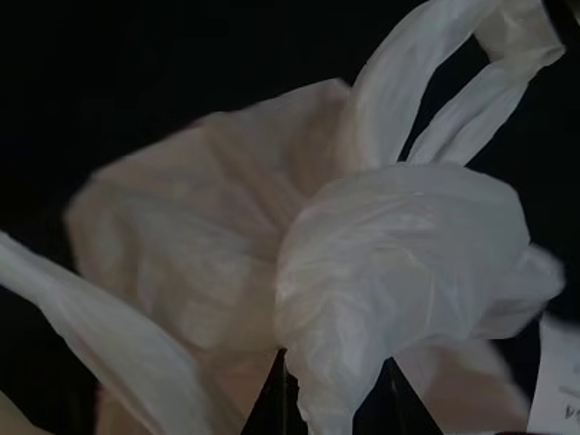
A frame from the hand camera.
Estimate how far the white plastic bag near column 390, row 252 lies from pixel column 301, row 341 in the physical scene.
A. 1.0 centimetres B. 2.1 centimetres

B. 2.1 centimetres

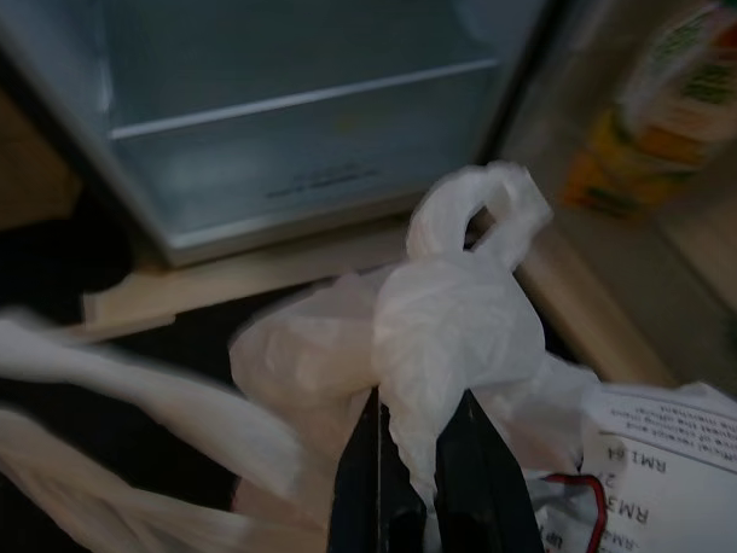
Estimate how far the white plastic bag near column 450, row 326 lies from pixel column 608, row 294 in the physical scene.
A. 59.3 centimetres B. 32.1 centimetres

A. 59.3 centimetres

